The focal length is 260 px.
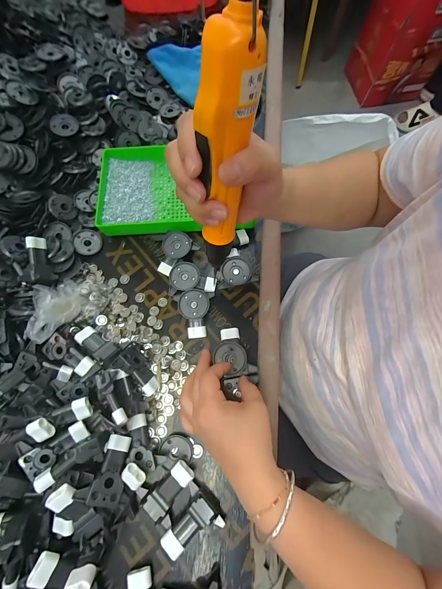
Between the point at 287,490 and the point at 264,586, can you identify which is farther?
the point at 264,586

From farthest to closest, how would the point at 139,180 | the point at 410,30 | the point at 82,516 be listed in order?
1. the point at 410,30
2. the point at 139,180
3. the point at 82,516

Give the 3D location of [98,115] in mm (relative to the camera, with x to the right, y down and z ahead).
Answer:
(-206, -301, 437)

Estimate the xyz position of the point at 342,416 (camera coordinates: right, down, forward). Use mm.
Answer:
(147, 147, 310)

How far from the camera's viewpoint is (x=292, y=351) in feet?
1.228

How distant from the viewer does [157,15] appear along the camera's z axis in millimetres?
588

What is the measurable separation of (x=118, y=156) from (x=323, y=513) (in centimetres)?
55.0

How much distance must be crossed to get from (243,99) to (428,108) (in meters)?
2.070

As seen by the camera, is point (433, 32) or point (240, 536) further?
point (433, 32)

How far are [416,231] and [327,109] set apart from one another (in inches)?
83.40

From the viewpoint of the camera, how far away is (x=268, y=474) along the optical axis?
0.761 ft

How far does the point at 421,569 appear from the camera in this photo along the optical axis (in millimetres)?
235

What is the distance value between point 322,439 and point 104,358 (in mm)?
315

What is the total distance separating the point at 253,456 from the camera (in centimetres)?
23.6

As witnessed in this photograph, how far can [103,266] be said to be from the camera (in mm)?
407

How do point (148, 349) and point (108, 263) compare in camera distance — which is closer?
point (148, 349)

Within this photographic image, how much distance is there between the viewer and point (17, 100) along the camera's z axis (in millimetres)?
406

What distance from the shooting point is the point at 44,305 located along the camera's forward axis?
310 mm

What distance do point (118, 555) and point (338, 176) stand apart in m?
0.509

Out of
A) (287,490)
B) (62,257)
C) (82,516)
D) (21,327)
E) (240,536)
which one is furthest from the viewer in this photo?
(62,257)

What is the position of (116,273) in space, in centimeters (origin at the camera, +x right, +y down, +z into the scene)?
(-16.2, -3.2, 40.3)

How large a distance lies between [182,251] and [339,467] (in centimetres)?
39.9

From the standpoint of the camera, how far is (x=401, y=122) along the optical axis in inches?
63.97
